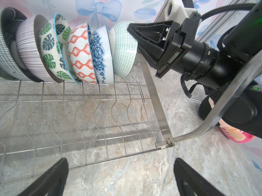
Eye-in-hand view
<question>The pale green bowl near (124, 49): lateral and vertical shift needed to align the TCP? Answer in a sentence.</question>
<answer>It needs 0.2 inches to the right and 3.0 inches up.</answer>
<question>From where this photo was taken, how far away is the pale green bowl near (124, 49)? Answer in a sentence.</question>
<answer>The pale green bowl near (124, 49) sits about 8.2 inches away.</answer>
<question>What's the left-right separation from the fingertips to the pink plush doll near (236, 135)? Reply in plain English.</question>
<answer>Roughly 13.7 inches to the right for the pink plush doll near (236, 135).</answer>
